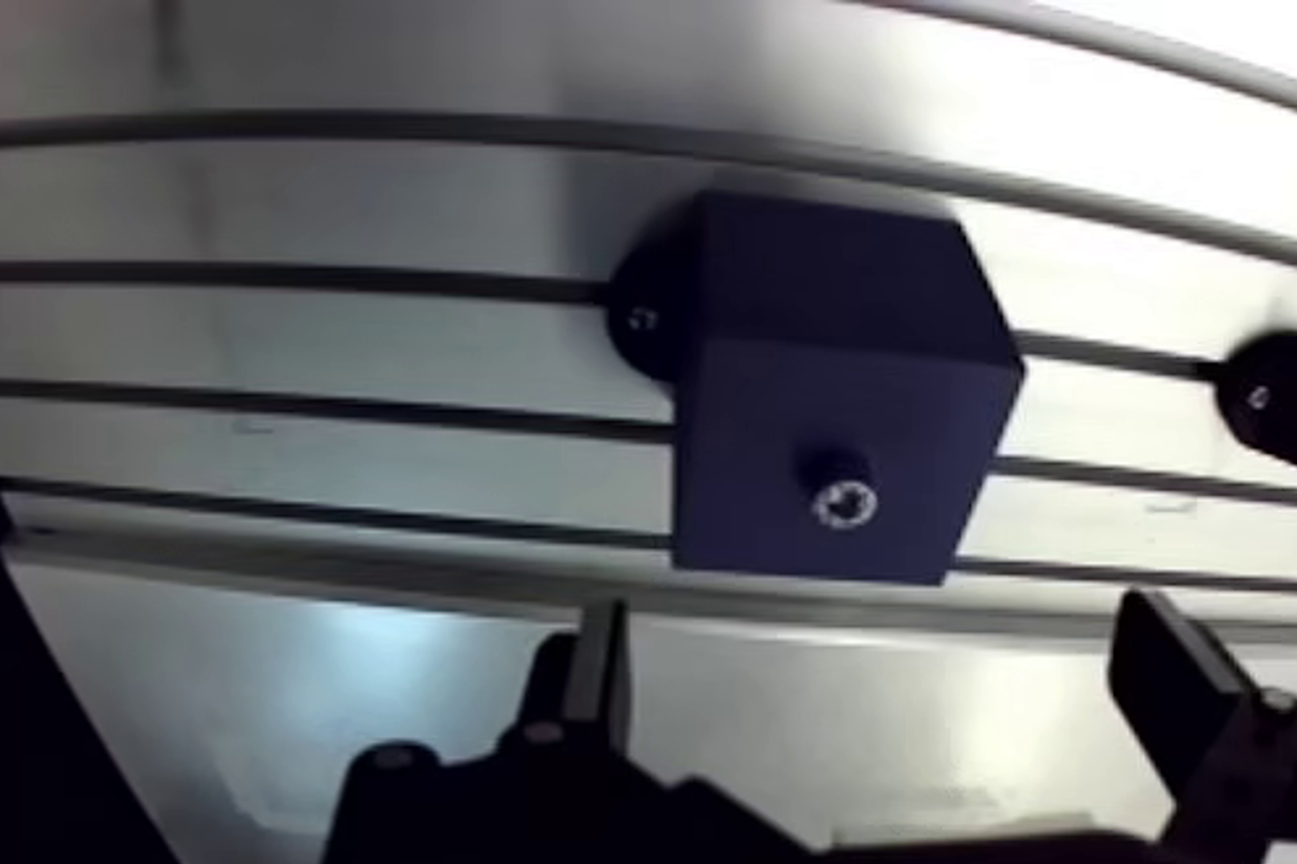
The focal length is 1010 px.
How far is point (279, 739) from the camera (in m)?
0.429
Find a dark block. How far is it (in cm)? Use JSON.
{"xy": [849, 366], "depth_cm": 21.9}
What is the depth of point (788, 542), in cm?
25.5
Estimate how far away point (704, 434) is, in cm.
23.1
